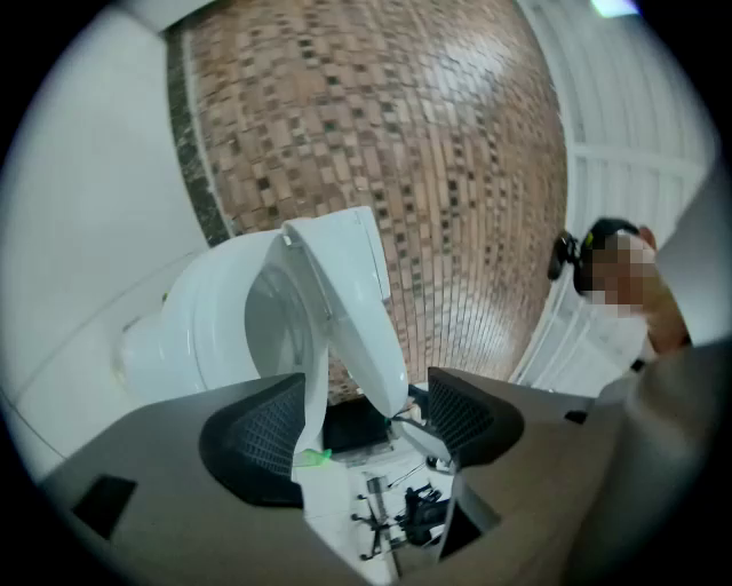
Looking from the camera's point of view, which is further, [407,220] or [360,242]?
[407,220]

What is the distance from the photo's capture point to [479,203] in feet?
2.442

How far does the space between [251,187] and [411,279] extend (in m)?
0.838

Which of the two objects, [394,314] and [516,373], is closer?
[394,314]

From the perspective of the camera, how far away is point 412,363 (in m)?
1.160

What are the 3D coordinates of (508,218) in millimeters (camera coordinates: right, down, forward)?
(816, -410, 804)

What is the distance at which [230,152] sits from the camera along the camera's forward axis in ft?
1.549

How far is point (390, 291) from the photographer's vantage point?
871mm

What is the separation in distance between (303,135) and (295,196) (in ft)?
0.809

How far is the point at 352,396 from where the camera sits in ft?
3.978

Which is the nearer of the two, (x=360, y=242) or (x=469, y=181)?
(x=360, y=242)

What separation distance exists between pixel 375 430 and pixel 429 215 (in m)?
1.398

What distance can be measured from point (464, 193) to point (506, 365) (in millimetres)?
1949

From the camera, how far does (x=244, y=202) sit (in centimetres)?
57.4

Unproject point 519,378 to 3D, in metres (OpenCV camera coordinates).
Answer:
(2.161, 1.294, 1.827)

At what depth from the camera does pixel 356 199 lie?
66.0 centimetres

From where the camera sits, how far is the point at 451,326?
107.0 centimetres
